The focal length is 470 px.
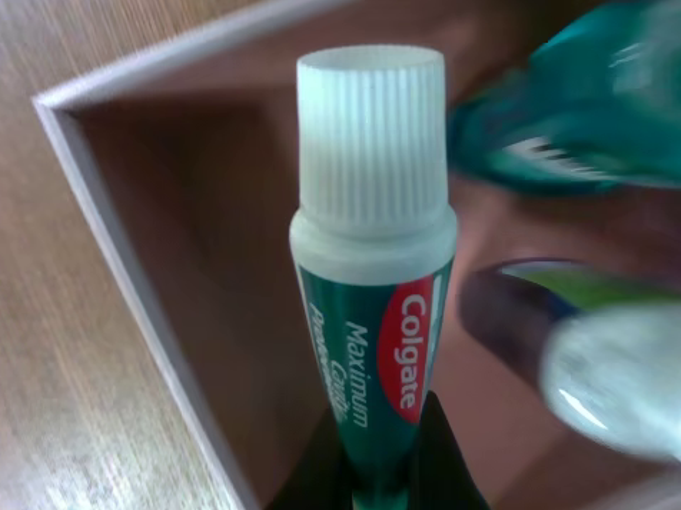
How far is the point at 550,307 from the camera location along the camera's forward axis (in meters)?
0.153

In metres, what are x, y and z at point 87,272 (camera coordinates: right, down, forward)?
(-0.117, 0.008, 0.220)

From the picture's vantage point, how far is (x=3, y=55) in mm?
206

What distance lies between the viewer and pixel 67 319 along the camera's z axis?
0.731 ft

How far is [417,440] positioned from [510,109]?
112 mm

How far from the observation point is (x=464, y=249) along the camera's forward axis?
226 mm

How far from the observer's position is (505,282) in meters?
0.196

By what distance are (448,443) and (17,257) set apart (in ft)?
0.729

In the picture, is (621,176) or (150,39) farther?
(150,39)

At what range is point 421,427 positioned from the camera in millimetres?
76

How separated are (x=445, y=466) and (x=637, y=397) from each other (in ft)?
0.296

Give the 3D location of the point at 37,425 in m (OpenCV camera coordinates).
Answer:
(-0.145, 0.082, 0.229)

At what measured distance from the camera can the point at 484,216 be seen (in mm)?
225

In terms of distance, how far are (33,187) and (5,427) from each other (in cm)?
11.6

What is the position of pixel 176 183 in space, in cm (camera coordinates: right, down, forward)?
(-7.3, -3.2, 21.0)

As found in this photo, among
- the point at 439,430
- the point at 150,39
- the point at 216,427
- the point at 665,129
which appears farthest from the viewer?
the point at 150,39

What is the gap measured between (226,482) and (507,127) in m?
0.141

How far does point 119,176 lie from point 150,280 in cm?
3.5

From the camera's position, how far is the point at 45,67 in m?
0.208

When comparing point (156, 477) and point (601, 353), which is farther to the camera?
point (156, 477)

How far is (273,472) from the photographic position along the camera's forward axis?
0.181m

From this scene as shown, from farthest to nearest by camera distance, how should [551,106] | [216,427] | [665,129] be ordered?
1. [216,427]
2. [551,106]
3. [665,129]
